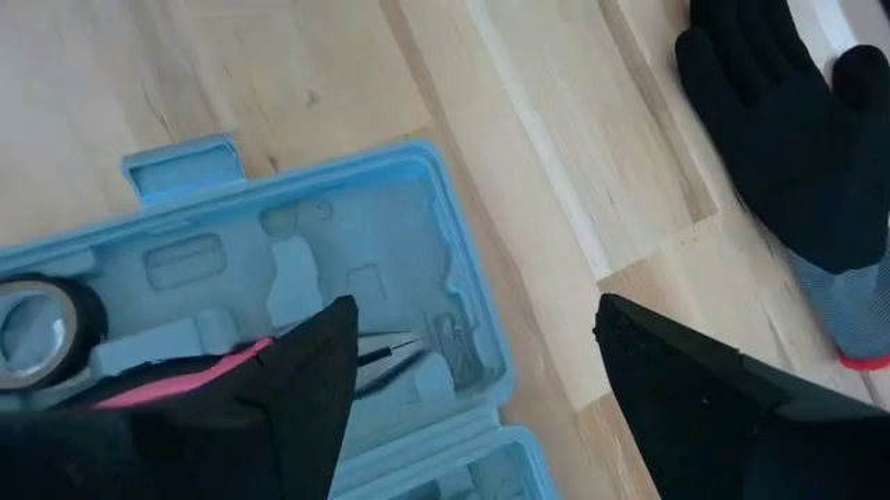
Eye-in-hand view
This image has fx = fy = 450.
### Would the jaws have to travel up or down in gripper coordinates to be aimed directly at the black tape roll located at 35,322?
down

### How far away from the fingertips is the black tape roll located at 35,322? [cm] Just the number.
17.5

